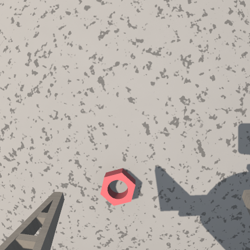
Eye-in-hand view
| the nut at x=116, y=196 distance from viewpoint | 25cm |
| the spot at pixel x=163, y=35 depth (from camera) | 24cm |
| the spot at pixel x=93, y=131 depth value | 26cm |
